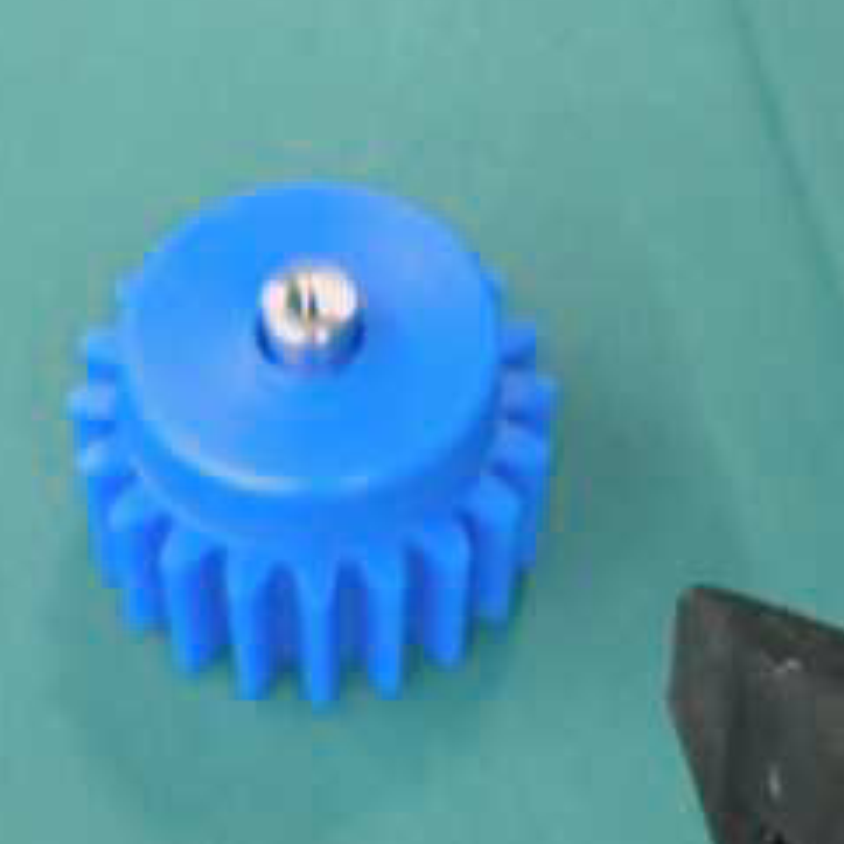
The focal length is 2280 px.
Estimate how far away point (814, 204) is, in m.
0.355
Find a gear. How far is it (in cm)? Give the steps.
Pixel: (306, 411)
Edges: (313, 187), (313, 698)
Size in pixels = 698 - 187 = 511 px
Real size: about 6.9 cm
Depth = focal length * real size / size in pixels = 2280 * 6.9 / 511 = 30.8 cm
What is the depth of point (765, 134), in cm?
36.2
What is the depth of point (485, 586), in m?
0.308
